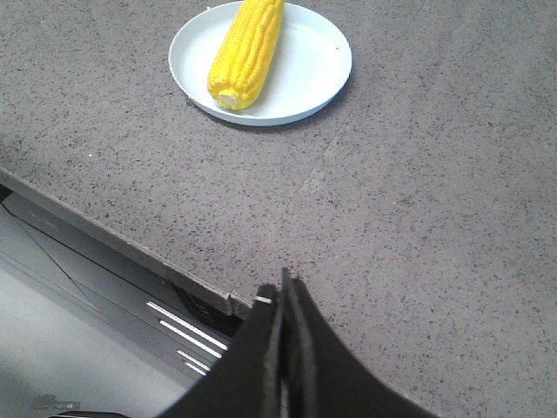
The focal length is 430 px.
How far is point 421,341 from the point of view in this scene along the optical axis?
0.986 feet

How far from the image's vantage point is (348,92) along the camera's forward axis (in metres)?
0.440

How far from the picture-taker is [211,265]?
327 millimetres

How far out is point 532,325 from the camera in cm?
31.0

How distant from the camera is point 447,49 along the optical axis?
0.484 m

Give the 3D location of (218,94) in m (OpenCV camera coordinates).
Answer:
(-0.052, -0.096, 0.394)

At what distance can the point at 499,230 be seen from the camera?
0.353 m

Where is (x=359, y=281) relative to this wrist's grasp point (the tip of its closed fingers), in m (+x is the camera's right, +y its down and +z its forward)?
(0.060, 0.030, 0.207)

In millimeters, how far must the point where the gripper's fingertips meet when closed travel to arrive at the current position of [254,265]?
214

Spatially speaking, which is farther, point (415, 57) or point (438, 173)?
point (415, 57)

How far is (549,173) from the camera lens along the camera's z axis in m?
0.389

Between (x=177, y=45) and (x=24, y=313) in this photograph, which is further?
(x=24, y=313)

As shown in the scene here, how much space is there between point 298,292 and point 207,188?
27.0cm

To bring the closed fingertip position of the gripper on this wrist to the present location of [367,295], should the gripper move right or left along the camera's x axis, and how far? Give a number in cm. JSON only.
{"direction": "right", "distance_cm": 6.5}

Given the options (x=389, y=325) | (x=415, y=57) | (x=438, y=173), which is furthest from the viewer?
(x=415, y=57)

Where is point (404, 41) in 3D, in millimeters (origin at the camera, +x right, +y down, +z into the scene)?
(146, -179, 490)

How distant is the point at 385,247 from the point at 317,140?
0.121m

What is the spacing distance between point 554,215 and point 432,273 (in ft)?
0.415

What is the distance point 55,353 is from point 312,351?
119.7 centimetres

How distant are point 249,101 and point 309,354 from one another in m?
0.344

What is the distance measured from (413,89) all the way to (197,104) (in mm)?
221

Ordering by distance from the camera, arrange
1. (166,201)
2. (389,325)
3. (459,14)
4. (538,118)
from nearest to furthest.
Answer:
(389,325) → (166,201) → (538,118) → (459,14)

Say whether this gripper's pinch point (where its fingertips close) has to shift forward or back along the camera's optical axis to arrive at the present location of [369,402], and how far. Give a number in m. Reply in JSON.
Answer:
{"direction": "back", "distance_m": 0.053}

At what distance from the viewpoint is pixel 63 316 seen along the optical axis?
112.5 cm

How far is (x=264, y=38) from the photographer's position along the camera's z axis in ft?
1.356

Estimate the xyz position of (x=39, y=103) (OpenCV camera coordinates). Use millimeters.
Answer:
(-227, -92, 416)

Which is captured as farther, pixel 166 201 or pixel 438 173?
pixel 438 173
